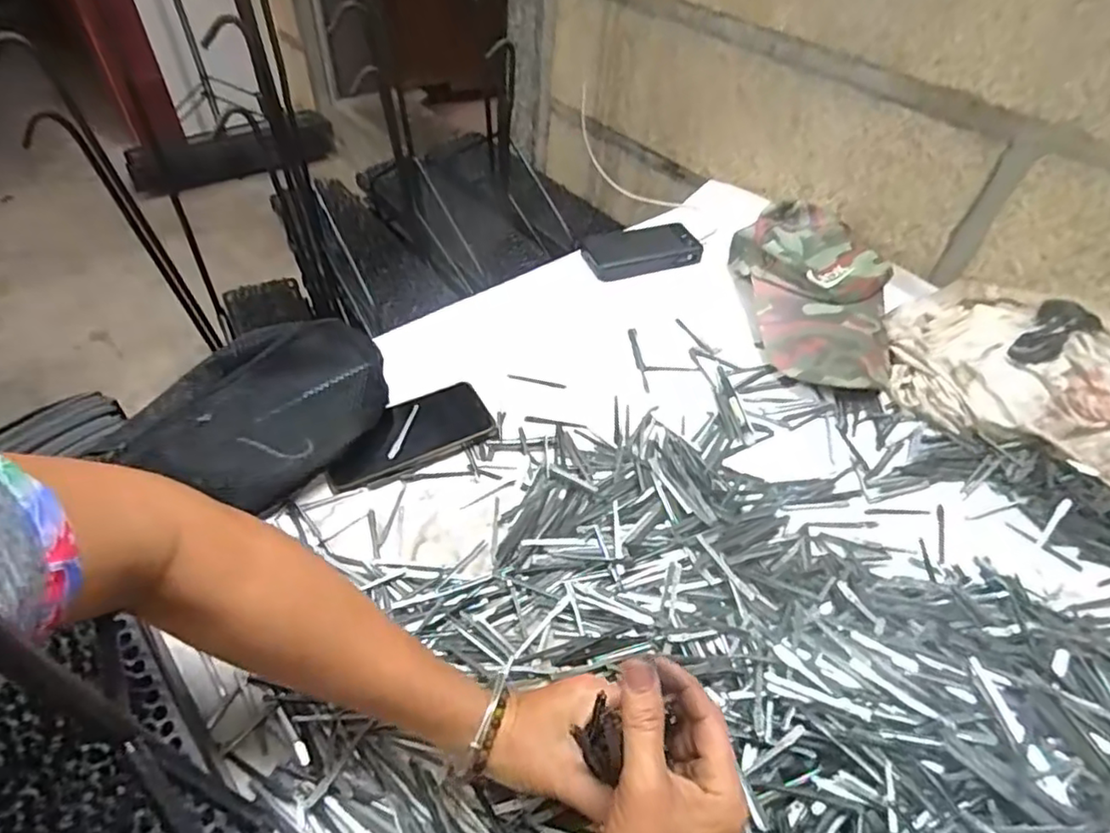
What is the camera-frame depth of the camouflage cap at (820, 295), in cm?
74.8
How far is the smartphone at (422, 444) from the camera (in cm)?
60.3
